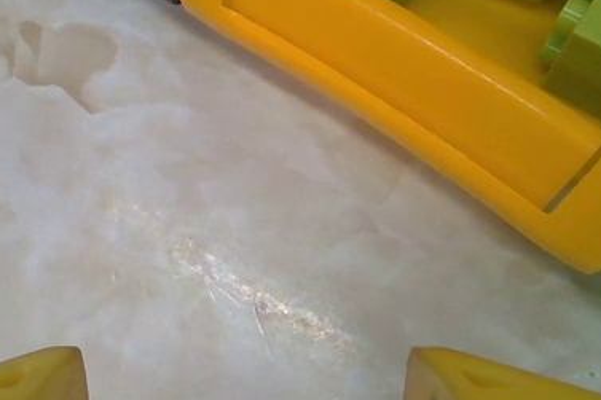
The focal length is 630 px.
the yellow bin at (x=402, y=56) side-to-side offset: right: 34 mm
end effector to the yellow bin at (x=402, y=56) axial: 61 mm
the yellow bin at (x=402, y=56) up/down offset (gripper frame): up: 30 mm
